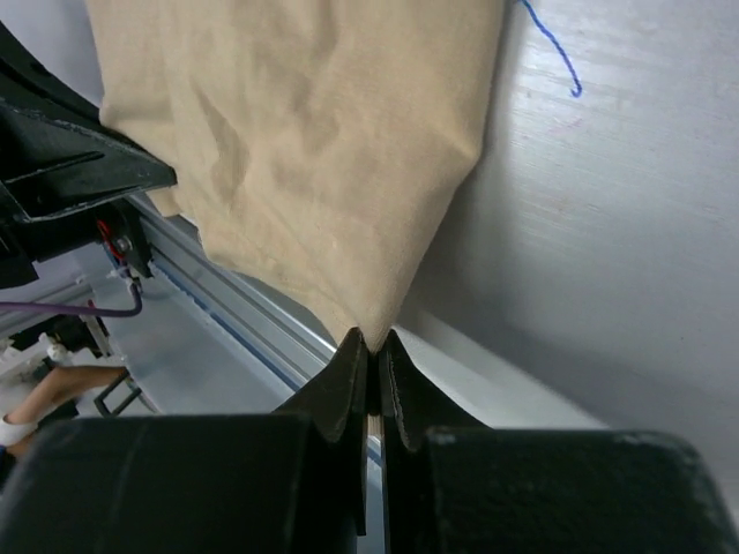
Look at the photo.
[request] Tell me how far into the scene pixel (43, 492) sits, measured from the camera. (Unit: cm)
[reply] Looks like 3.1 centimeters.
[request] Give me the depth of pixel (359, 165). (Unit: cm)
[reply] 13.5 centimeters.
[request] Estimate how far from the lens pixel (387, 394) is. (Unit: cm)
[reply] Maybe 9.1 centimeters.
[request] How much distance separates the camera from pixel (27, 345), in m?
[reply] Looks like 1.356 meters.
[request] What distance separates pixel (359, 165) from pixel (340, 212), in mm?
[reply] 16 millimeters
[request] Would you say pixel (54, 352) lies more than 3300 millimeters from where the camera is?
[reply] No
